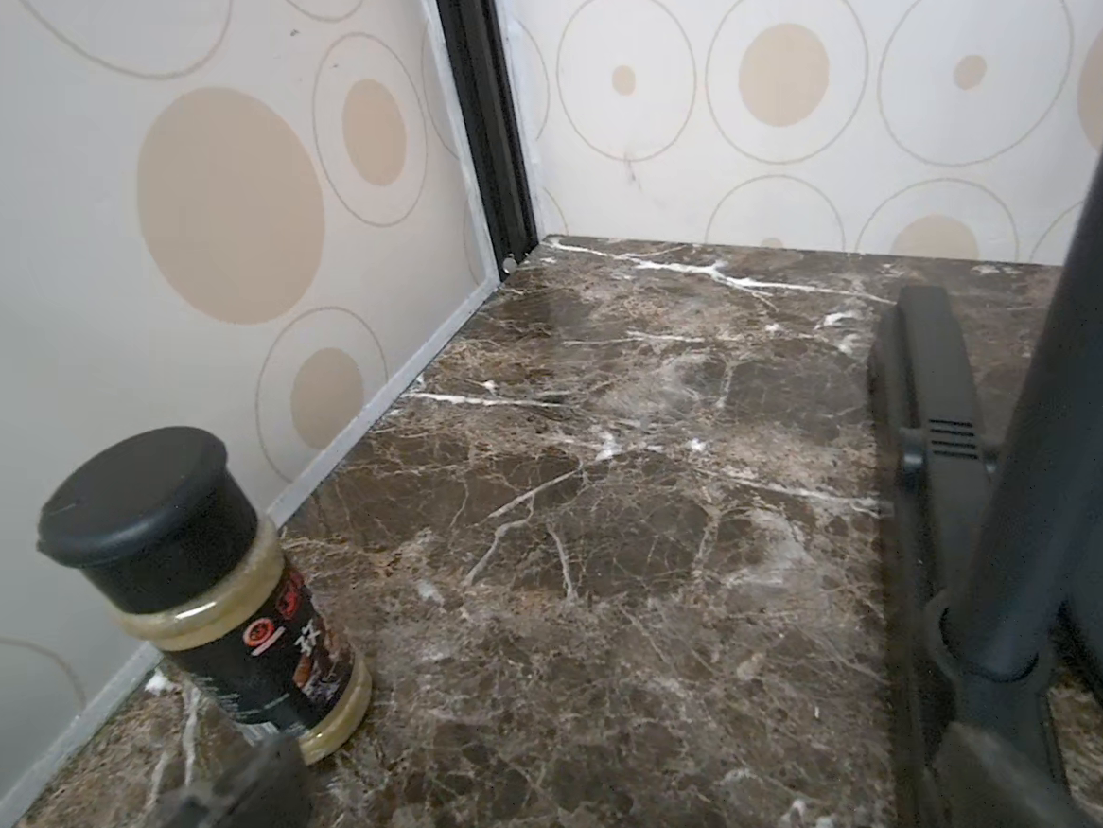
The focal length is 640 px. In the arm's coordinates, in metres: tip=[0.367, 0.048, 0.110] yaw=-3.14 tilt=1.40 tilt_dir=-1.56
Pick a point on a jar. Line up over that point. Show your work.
Jar: pixel (208, 579)
Spot straight below the gripper: below the picture
Gap right in the picture: about -0.107 m
Gap up in the picture: about 0.058 m
Picture right, in the arm's axes = (cos(yaw), sin(yaw)) = (cos(-3.14), sin(-3.14)) = (-1.000, -0.002)
Picture up, in the arm's axes = (-sin(yaw), cos(yaw)) = (0.002, -1.000)
Move = gap right * picture right + gap up * picture up = -0.107 * (-1.000, -0.002) + 0.058 * (0.002, -1.000) = (0.107, -0.058) m
Target = tip + move = (0.367, 0.048) + (0.107, -0.058) = (0.474, -0.010) m
Distance to move = sqrt(0.107^2 + (-0.058)^2) = 0.122 m
Lined up before the move (within 0.02 m)? 0.122 >= 0.02, so no
